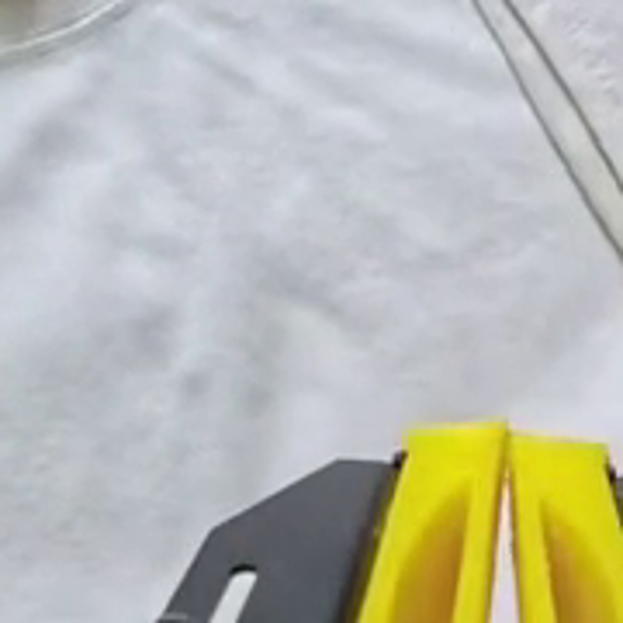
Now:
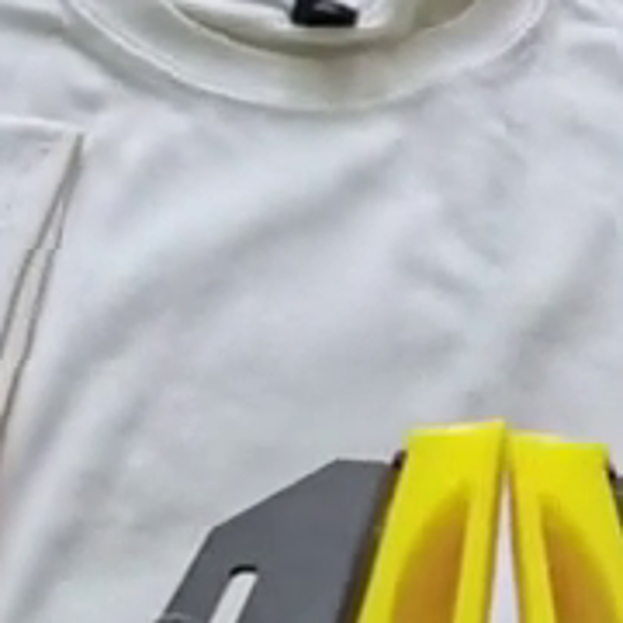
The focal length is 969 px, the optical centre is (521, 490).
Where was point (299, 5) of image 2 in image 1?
out of view
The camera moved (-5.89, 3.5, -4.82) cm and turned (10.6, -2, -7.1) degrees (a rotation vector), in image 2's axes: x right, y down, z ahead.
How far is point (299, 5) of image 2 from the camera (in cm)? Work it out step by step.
Match in image 1: out of view, so can't triangulate
Depth by eye ≈ 31.2 cm
